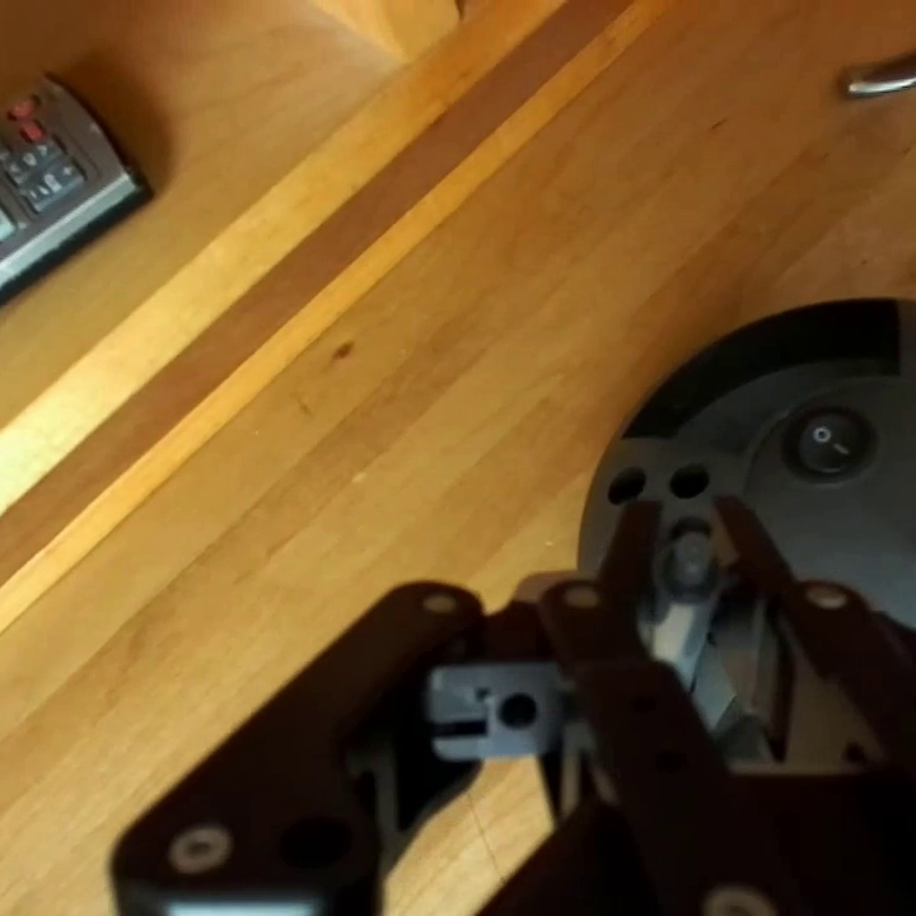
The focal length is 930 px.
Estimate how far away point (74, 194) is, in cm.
20.7
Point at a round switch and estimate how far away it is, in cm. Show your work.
Location: (831, 434)
Edges: (785, 444), (873, 444)
Size in the image = 873 − 785 = 88 px
True size ≈ 2.0 cm
Distance from the camera = focal length × true size ÷ size in the image = 930 × 2.0 ÷ 88 = 21.1 cm
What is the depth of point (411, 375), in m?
0.379
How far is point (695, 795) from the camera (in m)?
0.082
